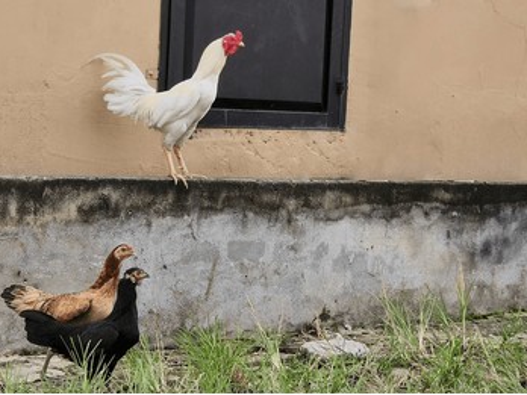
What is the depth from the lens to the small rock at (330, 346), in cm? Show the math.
Edge pixels: (299, 348), (366, 345)
True span across the view ≈ 31.2 cm
Apparent span = sqrt((366 - 299)^2 + (348 - 345)^2) = 67 px
Focal length ≈ 1290 px
Distance from the camera = focal length * true span / apparent span = 1290 * 31.2 / 67 = 600.7 cm
